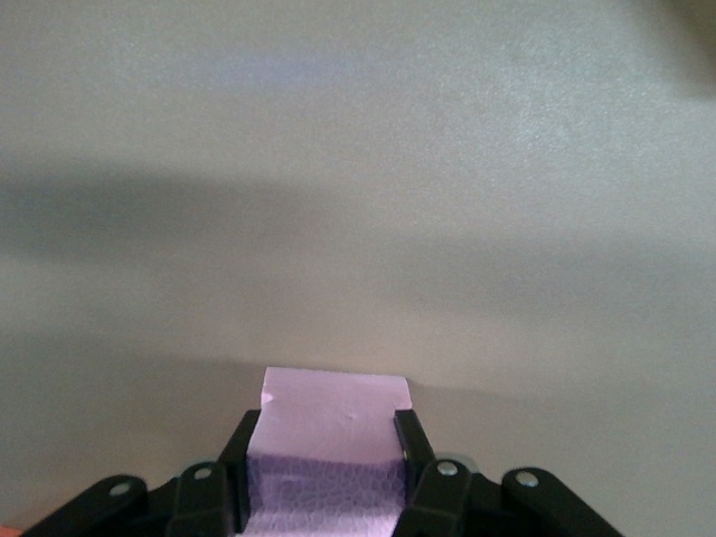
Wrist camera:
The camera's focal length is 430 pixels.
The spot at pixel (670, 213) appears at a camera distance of 16.8 centimetres.
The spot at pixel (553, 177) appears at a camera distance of 16.4 centimetres.
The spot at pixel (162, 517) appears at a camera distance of 10.3 centimetres.
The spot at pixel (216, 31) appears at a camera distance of 14.9 centimetres.
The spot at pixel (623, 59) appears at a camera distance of 15.4 centimetres.
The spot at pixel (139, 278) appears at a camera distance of 17.0 centimetres.
